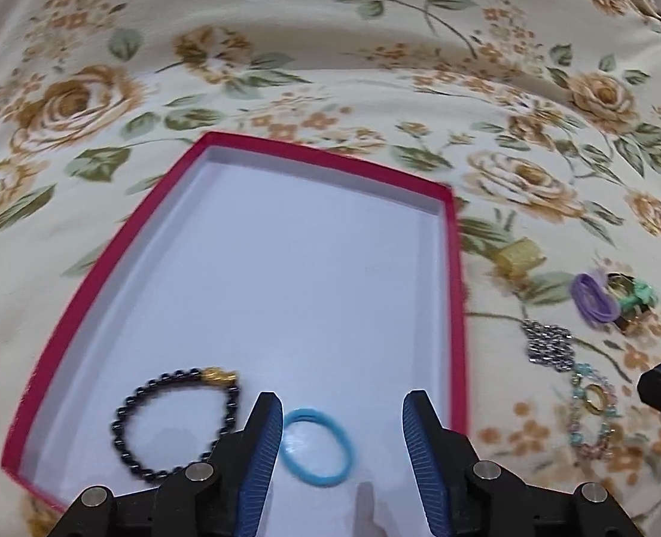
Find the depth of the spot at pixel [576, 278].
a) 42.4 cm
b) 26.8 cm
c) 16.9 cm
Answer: b
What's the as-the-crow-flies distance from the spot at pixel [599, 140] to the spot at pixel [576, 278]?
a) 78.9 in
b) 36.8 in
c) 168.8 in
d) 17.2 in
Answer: d
